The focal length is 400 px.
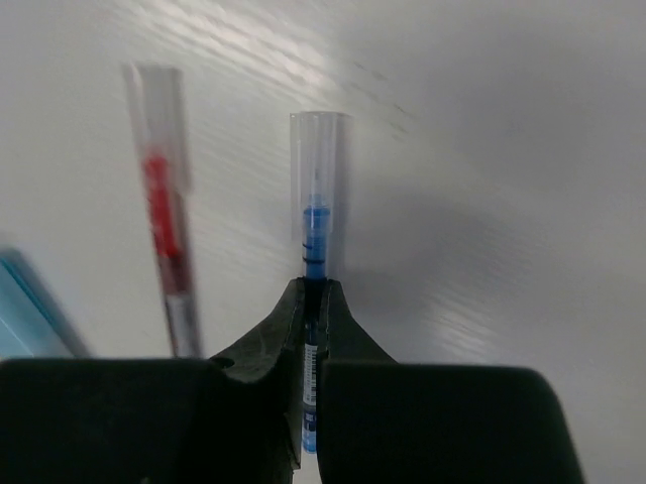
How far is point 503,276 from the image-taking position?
0.15m

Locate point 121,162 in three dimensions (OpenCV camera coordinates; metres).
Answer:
(-0.076, -0.028, 0.142)

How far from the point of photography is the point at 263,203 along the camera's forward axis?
14.4 cm

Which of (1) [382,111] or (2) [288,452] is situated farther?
(1) [382,111]

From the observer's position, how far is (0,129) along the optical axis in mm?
141

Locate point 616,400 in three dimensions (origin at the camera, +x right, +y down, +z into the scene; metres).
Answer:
(0.120, 0.068, 0.165)

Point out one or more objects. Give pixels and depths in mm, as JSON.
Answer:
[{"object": "red pen", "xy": [164, 232], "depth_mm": 150}, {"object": "blue pen", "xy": [318, 227], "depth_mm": 141}]

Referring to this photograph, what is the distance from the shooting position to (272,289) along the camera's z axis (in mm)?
158

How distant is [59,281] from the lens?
0.538 feet

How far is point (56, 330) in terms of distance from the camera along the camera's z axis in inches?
6.83

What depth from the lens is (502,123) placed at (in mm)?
128

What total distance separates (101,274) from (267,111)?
9.7cm

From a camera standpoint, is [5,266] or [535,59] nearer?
[535,59]

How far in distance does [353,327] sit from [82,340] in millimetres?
142

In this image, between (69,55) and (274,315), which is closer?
(274,315)

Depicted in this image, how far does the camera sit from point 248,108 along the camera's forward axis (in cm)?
13.2

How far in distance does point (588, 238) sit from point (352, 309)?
0.09 m

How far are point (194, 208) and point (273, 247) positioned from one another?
33mm
